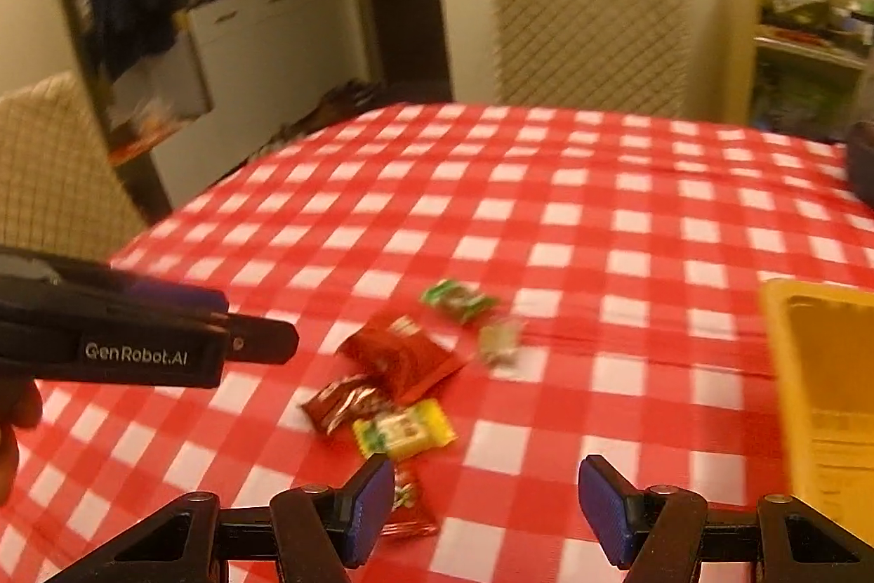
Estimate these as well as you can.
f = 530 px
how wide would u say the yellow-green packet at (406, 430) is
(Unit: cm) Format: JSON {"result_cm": 2.4}
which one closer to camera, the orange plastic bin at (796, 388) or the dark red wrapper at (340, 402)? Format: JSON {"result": "orange plastic bin"}
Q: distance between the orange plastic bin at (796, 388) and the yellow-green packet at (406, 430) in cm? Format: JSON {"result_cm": 17.9}
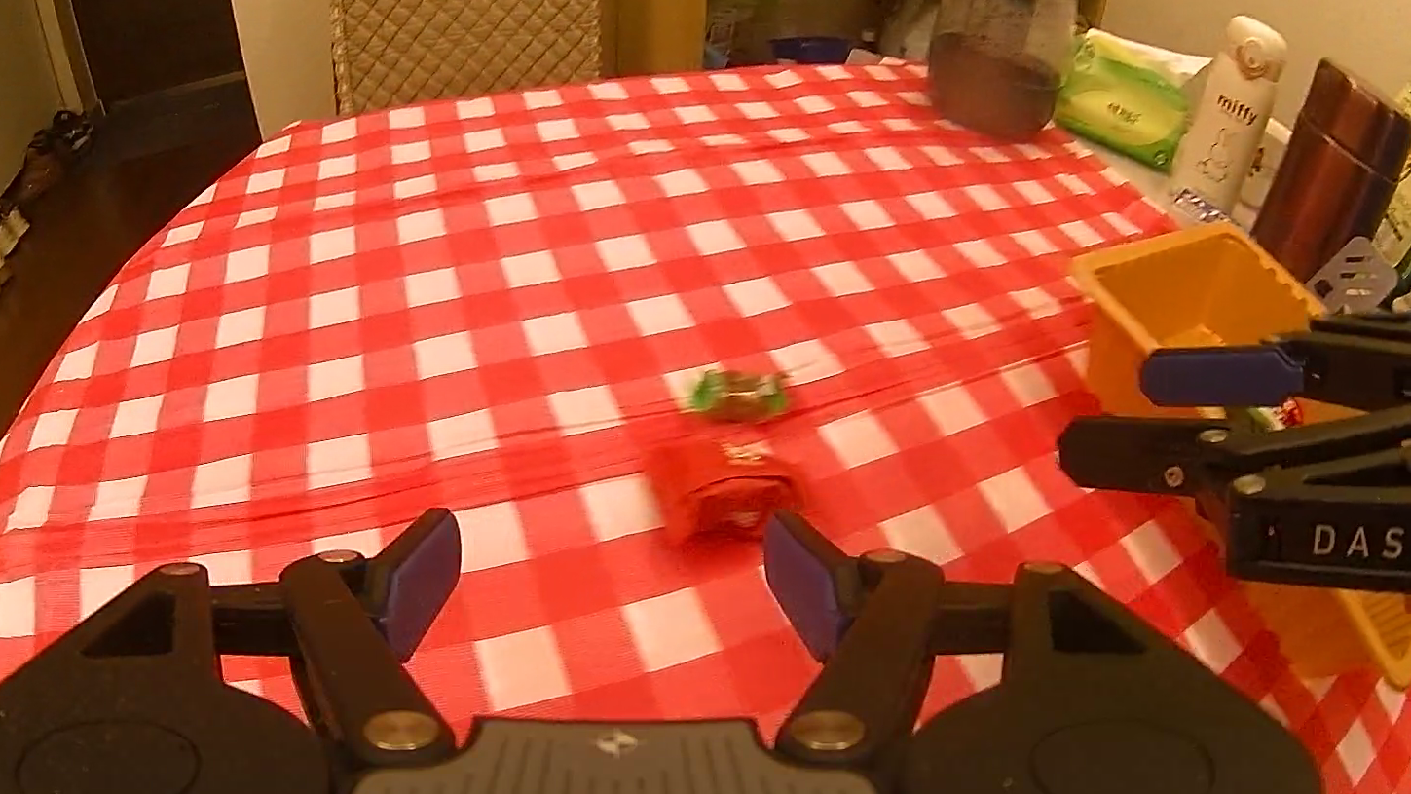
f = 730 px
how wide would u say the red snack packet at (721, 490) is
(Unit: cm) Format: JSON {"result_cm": 3.6}
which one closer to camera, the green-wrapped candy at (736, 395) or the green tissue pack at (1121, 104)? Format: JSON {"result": "green-wrapped candy"}
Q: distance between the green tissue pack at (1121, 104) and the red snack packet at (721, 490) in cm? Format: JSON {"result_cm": 59.8}
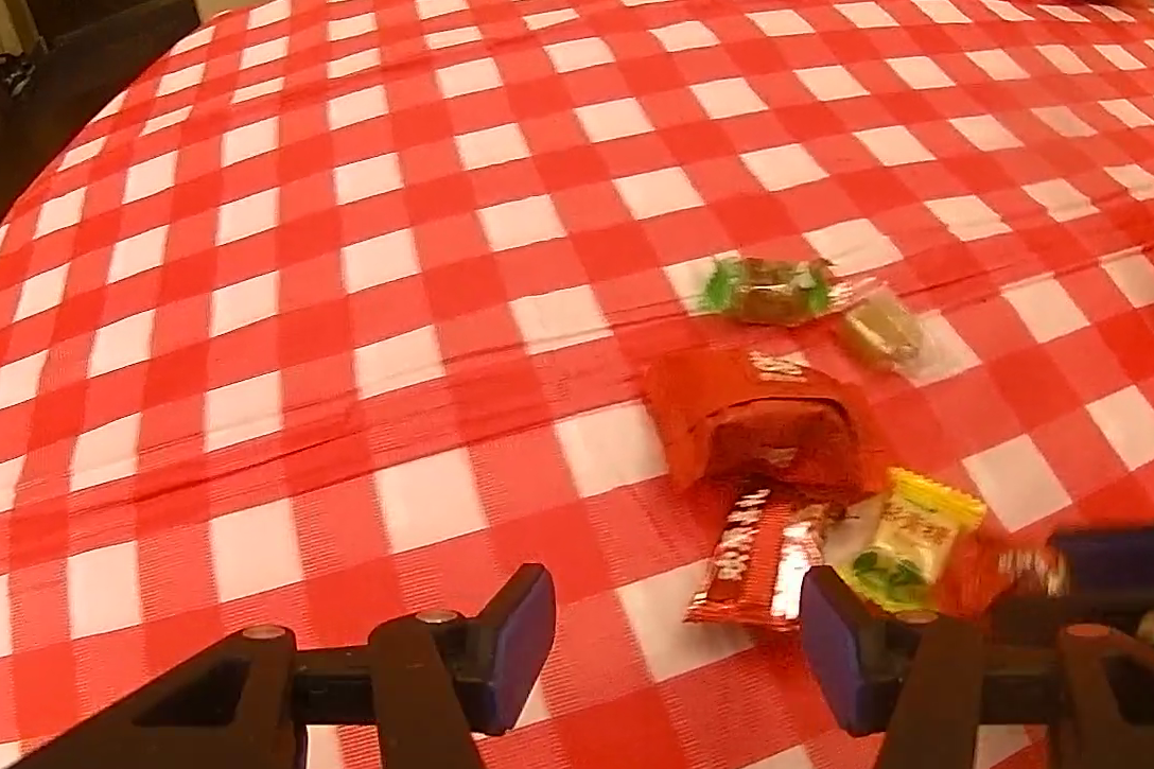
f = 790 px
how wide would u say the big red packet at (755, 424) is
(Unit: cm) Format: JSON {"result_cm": 3.5}
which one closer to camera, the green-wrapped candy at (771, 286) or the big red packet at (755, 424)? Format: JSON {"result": "big red packet"}
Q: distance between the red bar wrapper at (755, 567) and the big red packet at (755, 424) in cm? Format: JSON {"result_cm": 3.7}
